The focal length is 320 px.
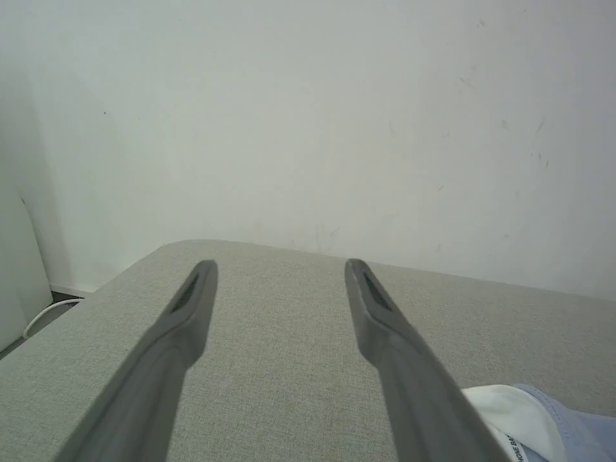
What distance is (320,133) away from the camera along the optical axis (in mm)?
637

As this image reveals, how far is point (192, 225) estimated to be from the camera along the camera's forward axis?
762 millimetres

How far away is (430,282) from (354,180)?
26.3 cm

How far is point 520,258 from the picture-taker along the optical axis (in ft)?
2.233

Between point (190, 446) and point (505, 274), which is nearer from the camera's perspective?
point (190, 446)

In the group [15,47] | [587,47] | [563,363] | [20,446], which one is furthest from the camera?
[15,47]

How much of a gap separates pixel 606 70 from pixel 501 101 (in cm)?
17.4

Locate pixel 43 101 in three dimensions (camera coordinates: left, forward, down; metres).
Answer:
(0.621, 0.685, -0.306)

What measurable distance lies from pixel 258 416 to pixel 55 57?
2.744 feet

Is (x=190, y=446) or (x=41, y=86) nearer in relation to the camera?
(x=190, y=446)

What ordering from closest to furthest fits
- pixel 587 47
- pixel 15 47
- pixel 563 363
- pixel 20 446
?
pixel 20 446
pixel 563 363
pixel 587 47
pixel 15 47

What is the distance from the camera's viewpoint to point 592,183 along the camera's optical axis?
605 millimetres

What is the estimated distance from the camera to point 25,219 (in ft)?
2.630

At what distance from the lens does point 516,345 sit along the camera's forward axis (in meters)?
0.369

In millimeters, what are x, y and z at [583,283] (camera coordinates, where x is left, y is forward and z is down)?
(-582, 682, 111)

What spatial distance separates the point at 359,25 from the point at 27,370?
68.6 cm

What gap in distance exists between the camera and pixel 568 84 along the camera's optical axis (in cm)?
54.8

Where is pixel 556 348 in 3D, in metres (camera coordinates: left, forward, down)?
(-0.283, 0.370, 0.135)

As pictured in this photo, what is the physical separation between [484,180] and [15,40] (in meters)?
1.056

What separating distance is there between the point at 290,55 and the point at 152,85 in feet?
0.993

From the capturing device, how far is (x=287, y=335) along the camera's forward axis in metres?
0.349

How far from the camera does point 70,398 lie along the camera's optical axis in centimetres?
27.5

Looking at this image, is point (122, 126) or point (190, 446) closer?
point (190, 446)
